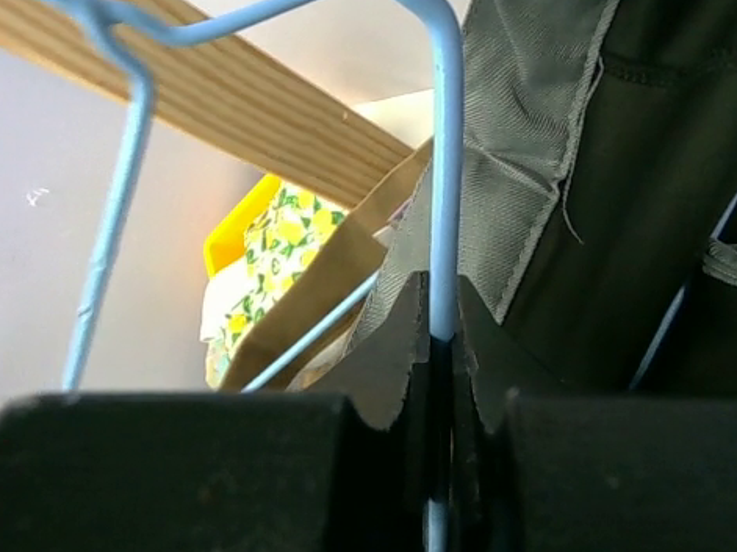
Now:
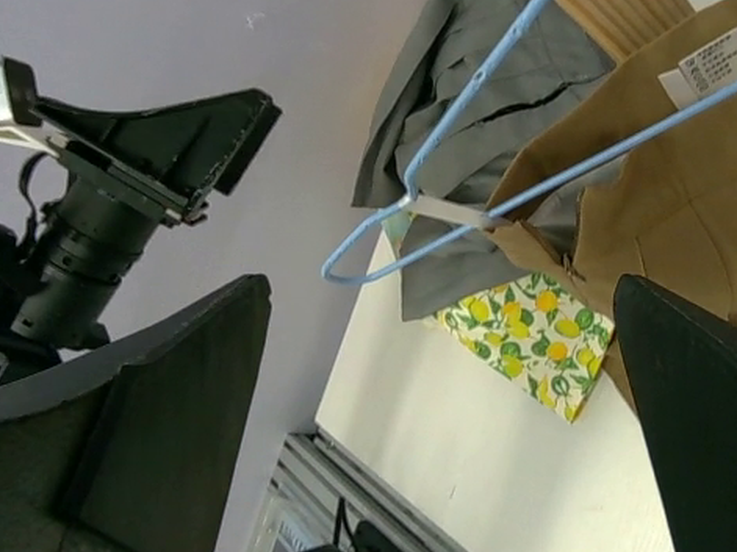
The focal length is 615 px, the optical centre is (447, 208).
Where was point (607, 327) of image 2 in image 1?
hidden
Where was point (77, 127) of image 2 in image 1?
moved
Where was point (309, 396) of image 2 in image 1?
out of view
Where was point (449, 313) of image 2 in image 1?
hidden
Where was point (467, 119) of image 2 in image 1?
hidden
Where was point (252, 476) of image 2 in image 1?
out of view
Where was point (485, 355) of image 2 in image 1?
hidden
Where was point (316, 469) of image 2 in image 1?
out of view
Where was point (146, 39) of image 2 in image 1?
out of view
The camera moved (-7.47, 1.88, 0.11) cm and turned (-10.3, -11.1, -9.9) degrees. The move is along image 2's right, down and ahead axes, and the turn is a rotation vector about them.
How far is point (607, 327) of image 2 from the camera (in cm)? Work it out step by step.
In image 1: hidden, so can't triangulate
Depth: about 58.1 cm
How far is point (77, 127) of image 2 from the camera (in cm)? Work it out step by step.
In image 1: it moved, so can't triangulate
Depth: about 33.6 cm
